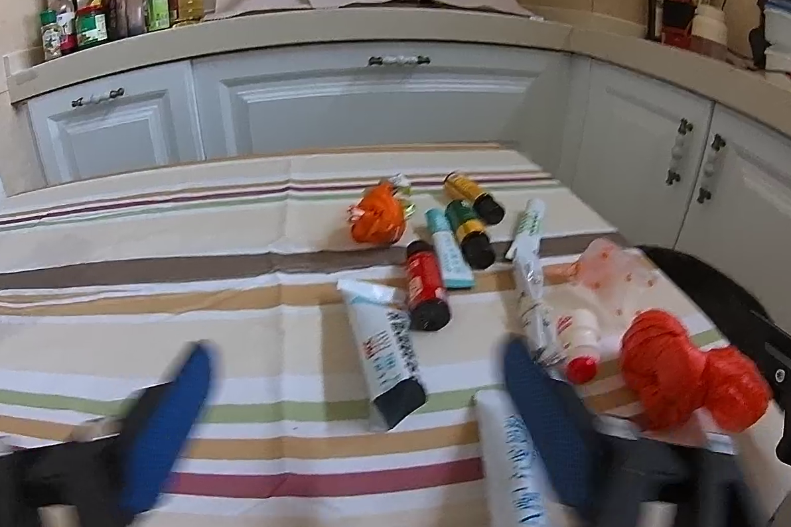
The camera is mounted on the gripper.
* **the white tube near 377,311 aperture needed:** 26 mm
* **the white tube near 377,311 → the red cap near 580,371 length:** 115 mm
